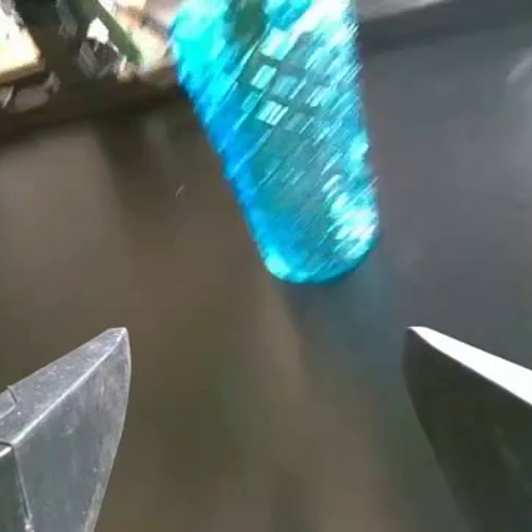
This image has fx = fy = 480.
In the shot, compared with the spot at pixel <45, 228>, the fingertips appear lower.
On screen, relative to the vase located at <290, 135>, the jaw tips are lower.
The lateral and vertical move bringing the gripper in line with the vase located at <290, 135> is 1 centimeter to the right and 4 centimeters up.
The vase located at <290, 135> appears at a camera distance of 16 centimeters.
